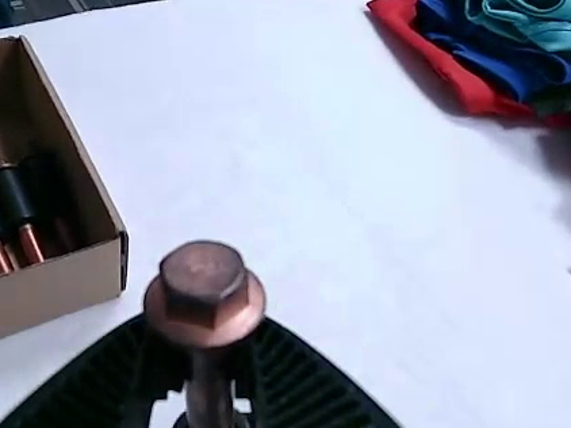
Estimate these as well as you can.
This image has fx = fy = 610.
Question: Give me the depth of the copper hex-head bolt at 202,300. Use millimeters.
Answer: From the viewpoint of this photo, the copper hex-head bolt at 202,300 is 112 mm away.

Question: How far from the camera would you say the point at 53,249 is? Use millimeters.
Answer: The scene depth at the point at 53,249 is 324 mm.

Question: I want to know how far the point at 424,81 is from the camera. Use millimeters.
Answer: Along the camera's viewing axis, the point at 424,81 is 495 mm out.

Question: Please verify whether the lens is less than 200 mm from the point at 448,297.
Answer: no

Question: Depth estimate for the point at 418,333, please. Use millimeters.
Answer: The depth of the point at 418,333 is 341 mm.

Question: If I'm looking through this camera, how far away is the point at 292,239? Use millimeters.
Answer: Relative to the camera, the point at 292,239 sits at a depth of 366 mm.

